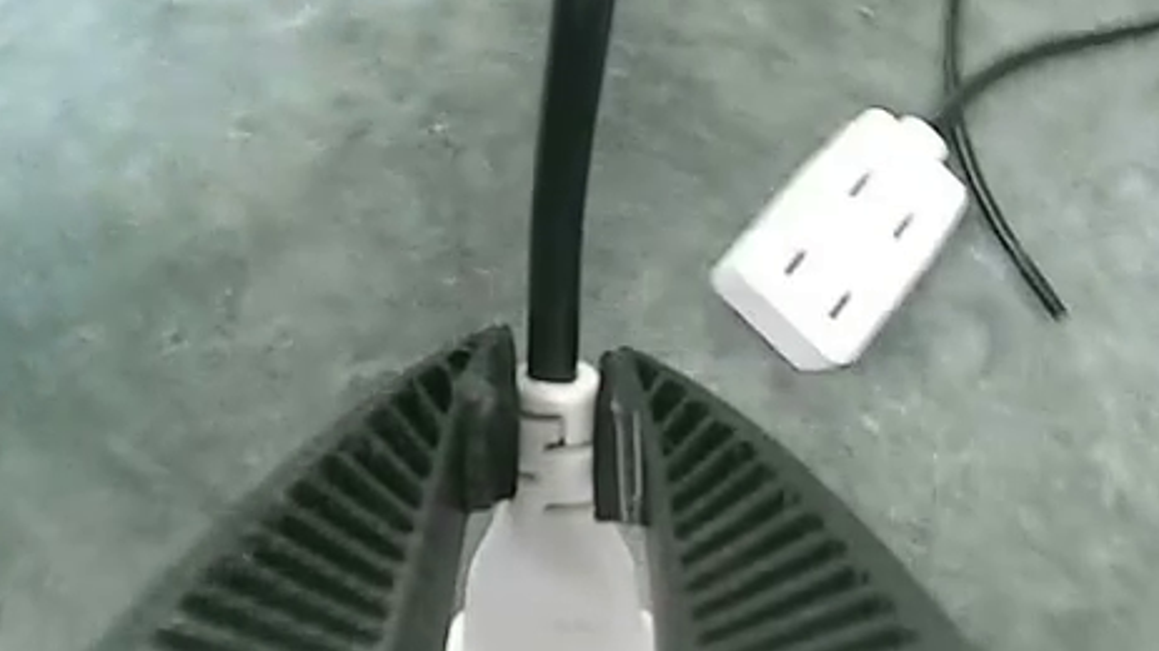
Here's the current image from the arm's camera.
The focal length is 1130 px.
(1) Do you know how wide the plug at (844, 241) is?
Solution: roughly 3.1cm
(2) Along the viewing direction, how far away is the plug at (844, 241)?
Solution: roughly 22.1cm
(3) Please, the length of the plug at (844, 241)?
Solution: roughly 5.7cm
